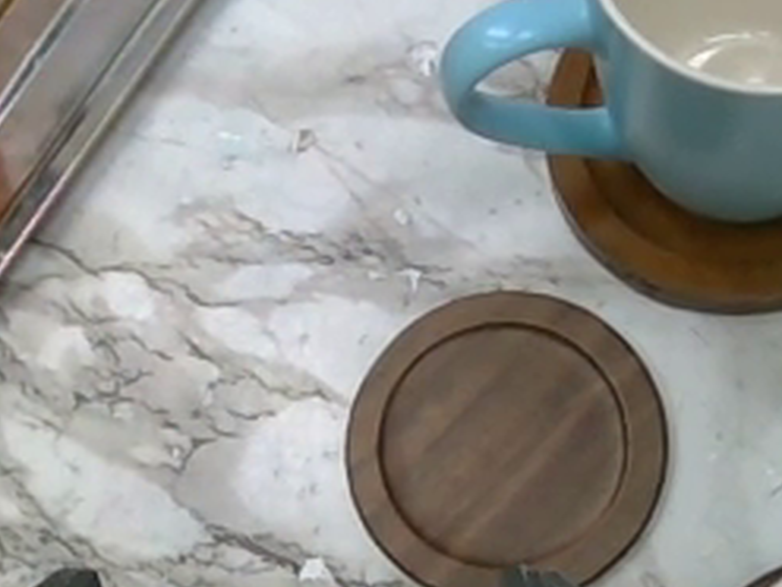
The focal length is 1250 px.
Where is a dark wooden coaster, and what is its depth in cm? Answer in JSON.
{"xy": [509, 424], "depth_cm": 35.0}
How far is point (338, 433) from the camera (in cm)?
36.6
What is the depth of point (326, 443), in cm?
36.6
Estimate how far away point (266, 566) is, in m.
0.362
